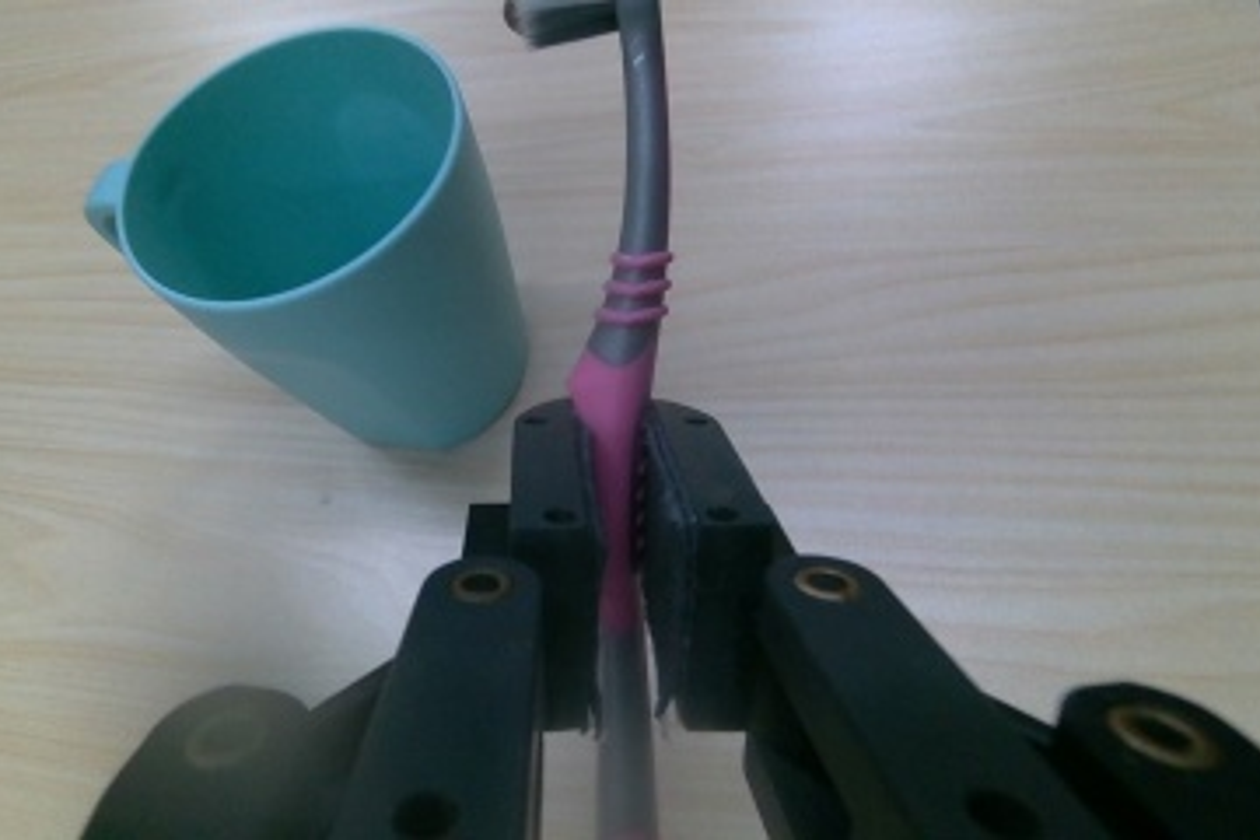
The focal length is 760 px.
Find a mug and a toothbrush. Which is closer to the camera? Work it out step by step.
Mug: pixel (320, 239), depth ≈ 24.2 cm
Toothbrush: pixel (617, 376), depth ≈ 9.5 cm
Comparison: 9.5 < 24.2
Closer: toothbrush
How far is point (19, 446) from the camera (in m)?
0.29
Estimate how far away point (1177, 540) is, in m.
0.20
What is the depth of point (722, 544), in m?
0.08
